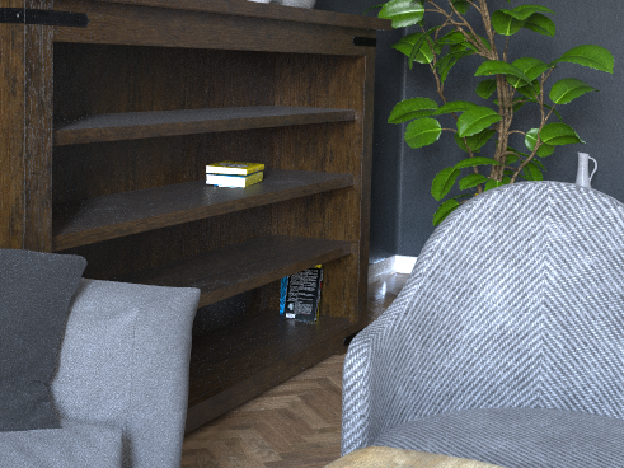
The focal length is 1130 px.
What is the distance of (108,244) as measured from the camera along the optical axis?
3319 mm

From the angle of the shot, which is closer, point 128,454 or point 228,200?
point 128,454

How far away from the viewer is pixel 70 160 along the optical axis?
3.12 metres

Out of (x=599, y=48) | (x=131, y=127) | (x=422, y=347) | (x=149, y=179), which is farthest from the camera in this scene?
(x=599, y=48)

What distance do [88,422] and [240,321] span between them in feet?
6.94

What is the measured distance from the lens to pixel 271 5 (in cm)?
316

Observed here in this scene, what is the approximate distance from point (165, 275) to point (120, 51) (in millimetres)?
664

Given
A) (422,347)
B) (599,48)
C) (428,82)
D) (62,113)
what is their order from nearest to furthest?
(422,347) → (62,113) → (599,48) → (428,82)

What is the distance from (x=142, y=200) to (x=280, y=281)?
1.13 m

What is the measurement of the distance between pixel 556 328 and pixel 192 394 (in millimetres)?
1413

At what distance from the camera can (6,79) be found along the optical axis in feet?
7.79

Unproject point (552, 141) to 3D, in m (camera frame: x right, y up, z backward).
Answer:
(0.86, 0.33, -3.99)

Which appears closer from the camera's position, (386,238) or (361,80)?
(361,80)

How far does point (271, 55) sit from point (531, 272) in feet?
7.37

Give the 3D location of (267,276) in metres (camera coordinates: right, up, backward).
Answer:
(-0.13, -0.13, -3.46)

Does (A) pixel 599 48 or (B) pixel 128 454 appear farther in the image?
(A) pixel 599 48

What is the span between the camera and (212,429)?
125 inches

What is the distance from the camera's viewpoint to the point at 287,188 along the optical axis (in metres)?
3.54

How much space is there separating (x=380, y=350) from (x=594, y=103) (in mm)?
3435

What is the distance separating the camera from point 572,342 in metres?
2.02

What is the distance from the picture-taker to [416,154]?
5412 mm

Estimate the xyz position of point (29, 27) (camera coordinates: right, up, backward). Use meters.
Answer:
(-0.57, 0.42, -2.35)

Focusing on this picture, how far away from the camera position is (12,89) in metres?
2.37
